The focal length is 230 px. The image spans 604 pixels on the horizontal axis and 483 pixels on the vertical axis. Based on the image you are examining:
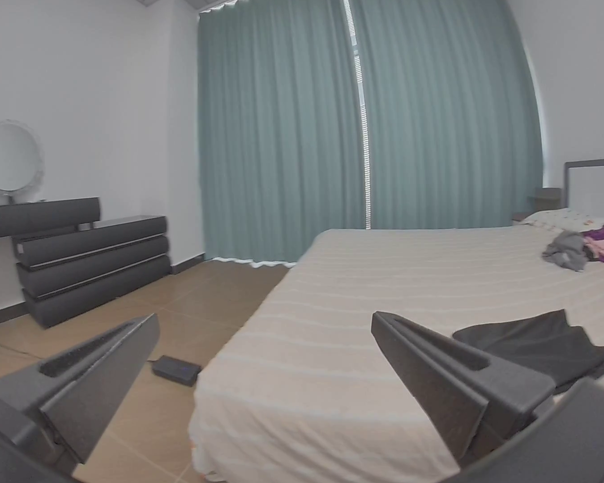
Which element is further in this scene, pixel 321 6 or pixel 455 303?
pixel 321 6

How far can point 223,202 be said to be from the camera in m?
2.17

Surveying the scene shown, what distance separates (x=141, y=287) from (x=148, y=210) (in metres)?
0.71

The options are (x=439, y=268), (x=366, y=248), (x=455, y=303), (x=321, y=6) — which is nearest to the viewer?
(x=455, y=303)

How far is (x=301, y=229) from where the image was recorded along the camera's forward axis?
2.09m

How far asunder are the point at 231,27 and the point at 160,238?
7.452ft

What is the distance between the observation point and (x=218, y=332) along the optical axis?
115.4 cm

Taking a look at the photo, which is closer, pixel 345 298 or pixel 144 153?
pixel 345 298

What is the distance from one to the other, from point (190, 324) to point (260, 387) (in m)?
1.02

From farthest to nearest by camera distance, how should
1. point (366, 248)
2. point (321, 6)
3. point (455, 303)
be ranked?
point (321, 6) → point (366, 248) → point (455, 303)

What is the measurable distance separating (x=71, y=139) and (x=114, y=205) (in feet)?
2.07

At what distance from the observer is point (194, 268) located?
2.11m

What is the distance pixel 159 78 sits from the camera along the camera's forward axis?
150.1 centimetres

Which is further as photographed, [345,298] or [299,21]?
[299,21]

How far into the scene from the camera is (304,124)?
6.034ft

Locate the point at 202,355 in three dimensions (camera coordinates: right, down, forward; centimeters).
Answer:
(-43.8, 53.7, 96.4)

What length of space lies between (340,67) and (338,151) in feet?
2.44

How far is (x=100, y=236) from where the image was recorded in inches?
47.33

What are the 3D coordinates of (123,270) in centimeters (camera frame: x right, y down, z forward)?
(-130.0, 26.0, 142.1)

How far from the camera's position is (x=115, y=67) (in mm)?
1221

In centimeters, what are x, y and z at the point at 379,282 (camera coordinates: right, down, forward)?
(25.2, 13.6, 74.9)

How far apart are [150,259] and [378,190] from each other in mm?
1967

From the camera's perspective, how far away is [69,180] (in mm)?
1082
